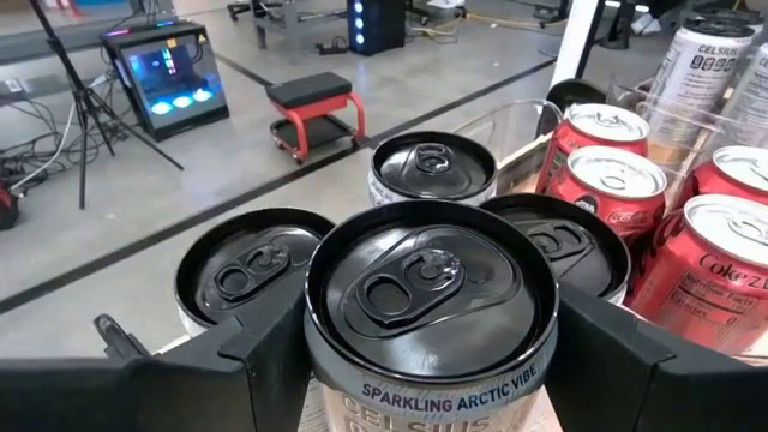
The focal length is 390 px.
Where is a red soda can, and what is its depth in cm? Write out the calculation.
Pixel: (612, 181)
Opposite edges: (568, 158), (661, 214)
Size in the image = √((661 − 568)² + (214 − 158)²) = 109 px
Actual size ≈ 5.9 cm
Distance = focal length × actual size / size in the image = 390 × 5.9 / 109 = 21.1 cm
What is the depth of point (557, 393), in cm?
8.6
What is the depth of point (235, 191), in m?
1.88
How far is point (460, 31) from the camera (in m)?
3.92
